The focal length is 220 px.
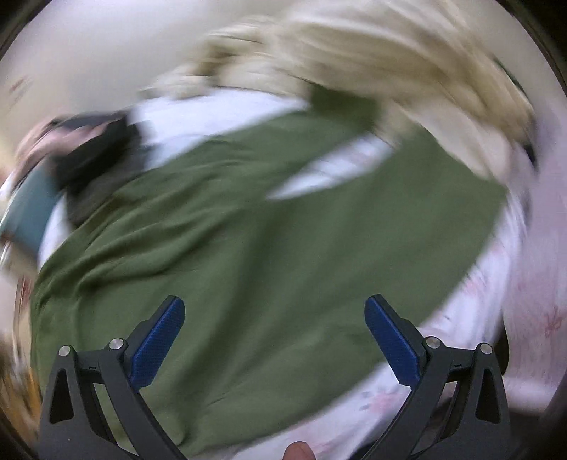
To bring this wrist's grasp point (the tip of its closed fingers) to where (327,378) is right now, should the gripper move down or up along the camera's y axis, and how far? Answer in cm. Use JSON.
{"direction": "down", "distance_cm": 8.7}

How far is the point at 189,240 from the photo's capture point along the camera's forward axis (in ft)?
0.882

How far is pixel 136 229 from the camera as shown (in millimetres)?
312

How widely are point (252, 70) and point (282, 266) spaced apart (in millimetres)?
671

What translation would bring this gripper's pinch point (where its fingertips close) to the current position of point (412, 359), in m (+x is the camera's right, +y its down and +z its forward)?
(0.048, 0.008, -0.072)

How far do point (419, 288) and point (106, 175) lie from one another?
55.7 centimetres

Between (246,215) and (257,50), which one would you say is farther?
(257,50)

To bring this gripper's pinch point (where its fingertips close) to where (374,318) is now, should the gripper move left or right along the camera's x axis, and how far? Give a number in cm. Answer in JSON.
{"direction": "right", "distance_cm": 4.9}

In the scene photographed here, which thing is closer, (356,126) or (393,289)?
(393,289)

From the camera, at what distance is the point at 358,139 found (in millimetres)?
333

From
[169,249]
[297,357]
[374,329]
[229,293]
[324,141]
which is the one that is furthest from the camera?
[324,141]

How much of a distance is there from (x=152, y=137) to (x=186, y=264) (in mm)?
508

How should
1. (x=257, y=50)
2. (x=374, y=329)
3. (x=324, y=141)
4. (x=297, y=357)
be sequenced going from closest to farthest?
(x=374, y=329), (x=297, y=357), (x=324, y=141), (x=257, y=50)

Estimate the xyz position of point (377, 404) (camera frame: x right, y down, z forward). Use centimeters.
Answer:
(8.8, 14.7, 13.2)

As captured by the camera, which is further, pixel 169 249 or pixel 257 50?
pixel 257 50

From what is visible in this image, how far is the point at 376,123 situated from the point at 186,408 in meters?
0.504

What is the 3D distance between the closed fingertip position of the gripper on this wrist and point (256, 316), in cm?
8.7

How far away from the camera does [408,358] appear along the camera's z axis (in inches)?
2.40

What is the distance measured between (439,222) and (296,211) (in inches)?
6.98

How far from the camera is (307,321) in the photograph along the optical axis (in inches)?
7.58

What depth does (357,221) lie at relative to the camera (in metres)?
0.234

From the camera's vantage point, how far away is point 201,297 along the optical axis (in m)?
0.226

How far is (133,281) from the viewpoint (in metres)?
0.252

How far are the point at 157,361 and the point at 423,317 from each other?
0.695 ft

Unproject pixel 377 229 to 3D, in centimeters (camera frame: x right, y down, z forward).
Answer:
(11.2, -0.8, 22.3)

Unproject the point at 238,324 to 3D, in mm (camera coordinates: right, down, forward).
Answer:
(-37, 86, 200)

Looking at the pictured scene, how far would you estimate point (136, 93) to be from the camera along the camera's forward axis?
3.189 ft
